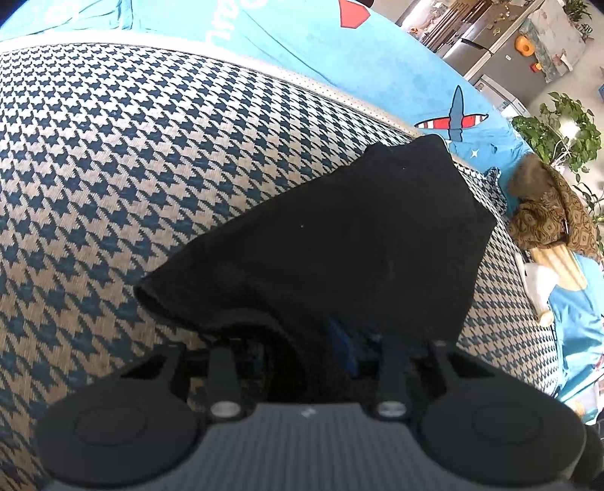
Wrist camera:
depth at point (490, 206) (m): 0.528
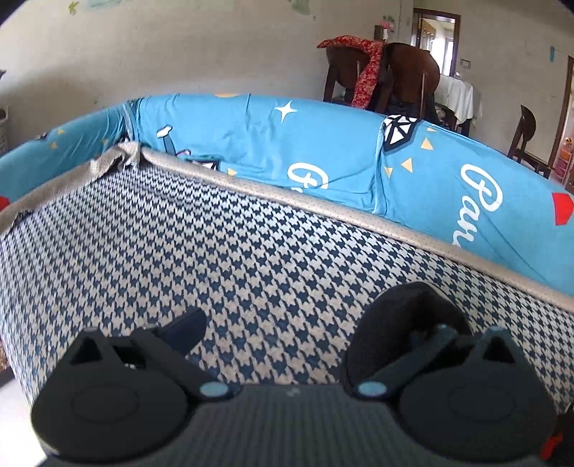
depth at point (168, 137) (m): 0.599
